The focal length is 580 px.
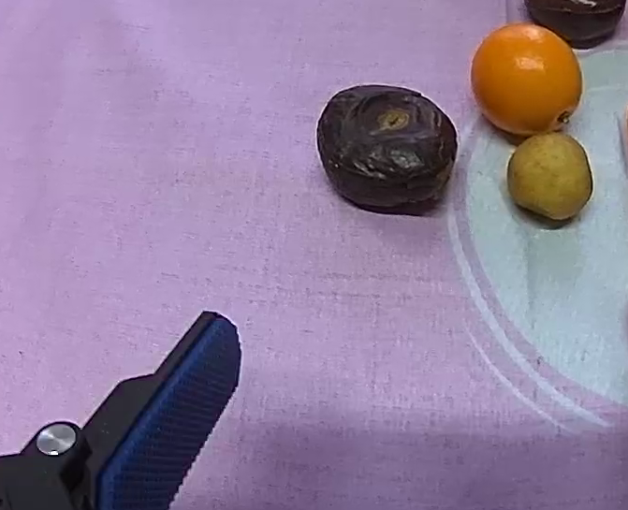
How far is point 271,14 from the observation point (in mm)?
239

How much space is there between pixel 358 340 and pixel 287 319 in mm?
22

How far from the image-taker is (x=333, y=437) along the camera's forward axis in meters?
0.154

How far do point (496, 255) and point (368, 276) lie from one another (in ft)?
0.130

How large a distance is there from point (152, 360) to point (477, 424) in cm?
9.8

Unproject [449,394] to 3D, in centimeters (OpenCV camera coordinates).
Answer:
(3.5, 3.9, 15.3)

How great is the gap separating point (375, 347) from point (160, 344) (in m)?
0.067

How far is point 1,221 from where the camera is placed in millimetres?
211

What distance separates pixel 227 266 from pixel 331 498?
0.078m

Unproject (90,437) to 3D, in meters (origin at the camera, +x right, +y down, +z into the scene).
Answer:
(-0.037, 0.030, 0.085)

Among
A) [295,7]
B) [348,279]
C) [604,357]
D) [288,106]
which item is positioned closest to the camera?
[604,357]

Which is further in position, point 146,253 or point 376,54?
point 376,54

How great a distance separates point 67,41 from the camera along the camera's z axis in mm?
255

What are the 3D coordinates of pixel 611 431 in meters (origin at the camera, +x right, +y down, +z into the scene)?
(0.076, 0.051, 0.136)

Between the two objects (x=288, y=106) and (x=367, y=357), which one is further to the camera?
(x=288, y=106)

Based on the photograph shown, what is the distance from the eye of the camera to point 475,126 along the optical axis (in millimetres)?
193

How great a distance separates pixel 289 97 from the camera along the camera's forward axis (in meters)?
0.213

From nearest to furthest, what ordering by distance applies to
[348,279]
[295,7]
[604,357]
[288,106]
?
[604,357]
[348,279]
[288,106]
[295,7]

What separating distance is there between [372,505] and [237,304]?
0.071 meters

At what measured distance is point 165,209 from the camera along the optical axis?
19.9 centimetres

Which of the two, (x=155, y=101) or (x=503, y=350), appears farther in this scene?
(x=155, y=101)

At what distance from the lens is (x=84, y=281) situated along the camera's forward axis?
0.628 feet

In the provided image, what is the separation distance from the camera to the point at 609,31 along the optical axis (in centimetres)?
20.3
